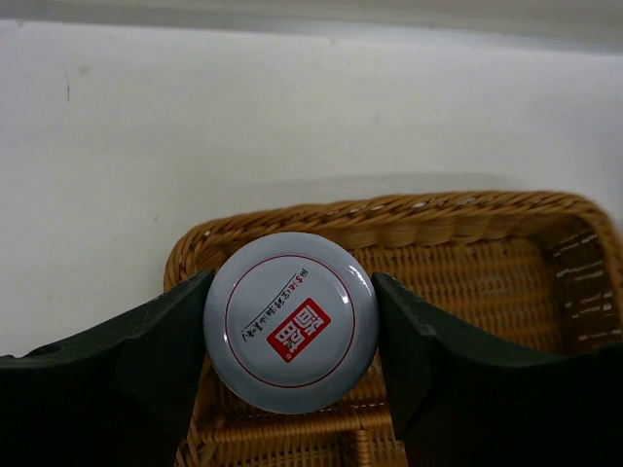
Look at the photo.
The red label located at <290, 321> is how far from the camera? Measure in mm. 112
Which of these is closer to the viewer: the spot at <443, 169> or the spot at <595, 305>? spot at <595, 305>
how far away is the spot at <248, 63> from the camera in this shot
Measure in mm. 326
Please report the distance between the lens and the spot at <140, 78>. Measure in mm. 316
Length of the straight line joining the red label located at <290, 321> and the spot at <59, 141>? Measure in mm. 286
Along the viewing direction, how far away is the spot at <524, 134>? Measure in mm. 328
